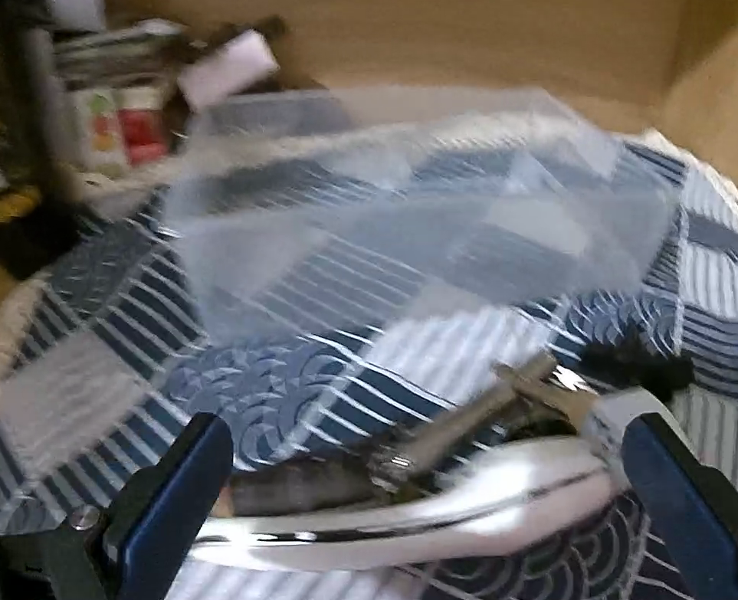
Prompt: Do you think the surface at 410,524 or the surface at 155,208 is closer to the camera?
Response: The surface at 410,524.

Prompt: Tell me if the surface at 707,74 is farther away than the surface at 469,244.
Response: Yes.

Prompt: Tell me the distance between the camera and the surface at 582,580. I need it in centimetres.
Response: 13.9 cm.

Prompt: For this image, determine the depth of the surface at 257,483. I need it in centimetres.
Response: 16.3 cm.

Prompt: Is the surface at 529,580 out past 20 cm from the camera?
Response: No.

